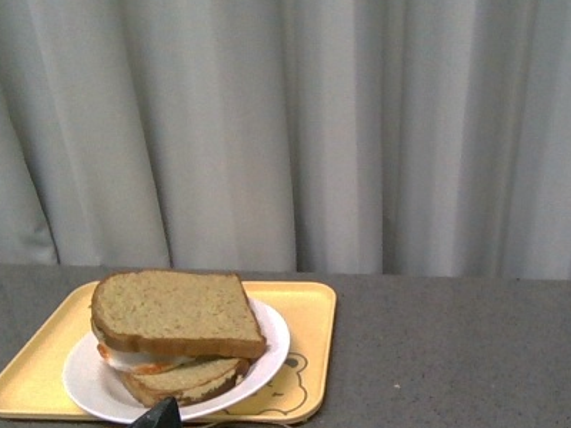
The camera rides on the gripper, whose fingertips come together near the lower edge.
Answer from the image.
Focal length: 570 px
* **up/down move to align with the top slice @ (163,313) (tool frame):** 0.200 m down
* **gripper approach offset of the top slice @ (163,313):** 0.341 m
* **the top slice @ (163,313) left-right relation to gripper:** Left
